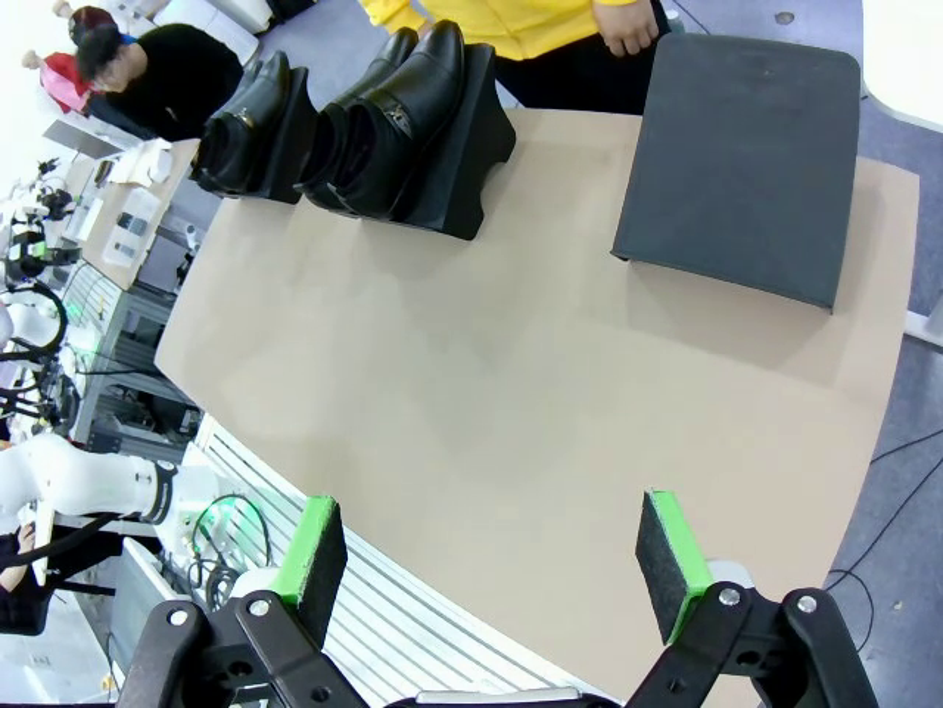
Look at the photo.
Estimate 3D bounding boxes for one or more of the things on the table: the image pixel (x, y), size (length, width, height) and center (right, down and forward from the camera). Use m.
1. dark gray box: [743, 167]; [0.244, 0.209, 0.117]; [0.263, -0.177, 0.441] m

